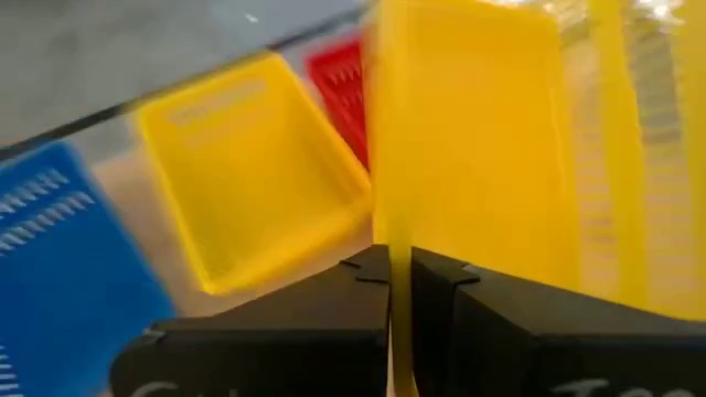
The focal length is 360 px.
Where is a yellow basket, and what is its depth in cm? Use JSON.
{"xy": [263, 175], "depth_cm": 28.4}
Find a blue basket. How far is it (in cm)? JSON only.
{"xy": [84, 297], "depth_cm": 23.6}
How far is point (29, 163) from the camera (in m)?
0.218
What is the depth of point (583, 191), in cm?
17.2
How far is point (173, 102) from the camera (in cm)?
25.4
